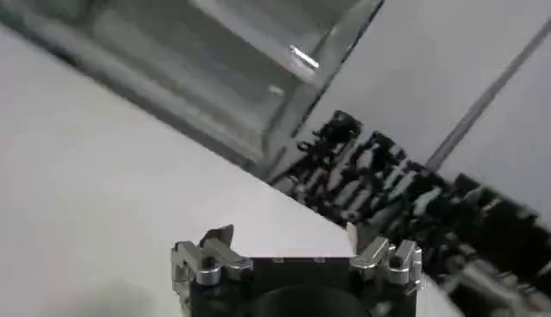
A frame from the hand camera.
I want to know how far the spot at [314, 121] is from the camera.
about 1703 millimetres

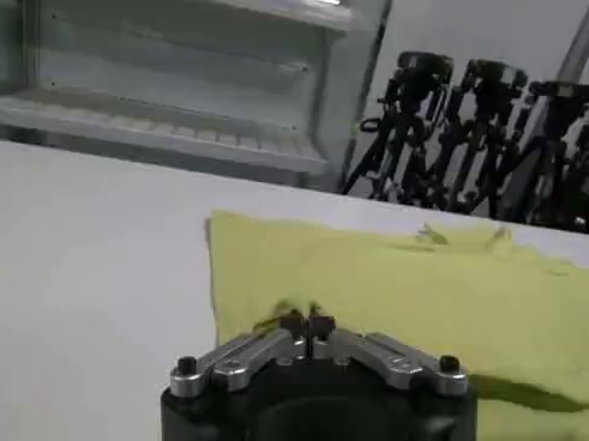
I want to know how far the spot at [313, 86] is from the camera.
about 1361 millimetres

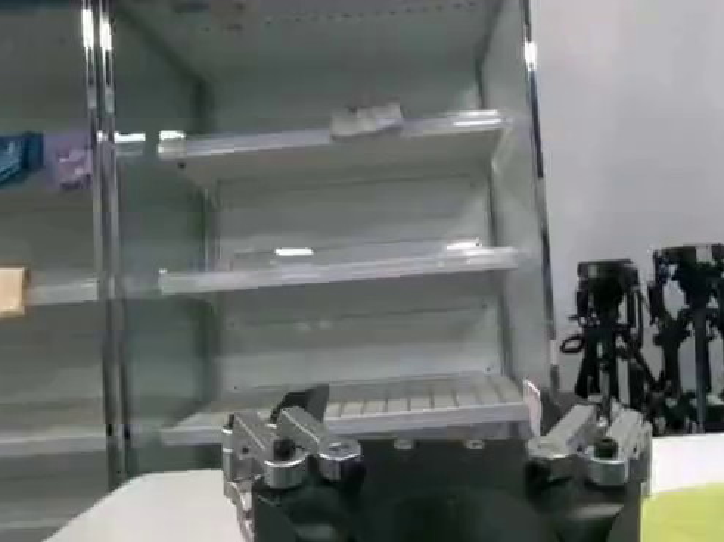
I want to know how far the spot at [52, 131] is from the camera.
about 1685 millimetres

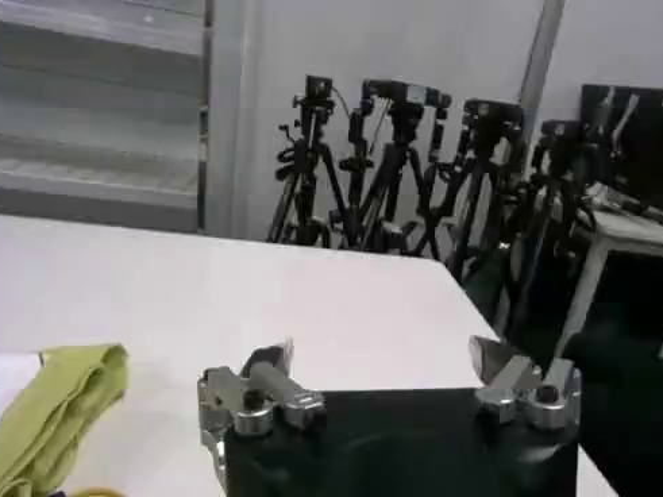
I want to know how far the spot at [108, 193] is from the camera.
about 1147 millimetres

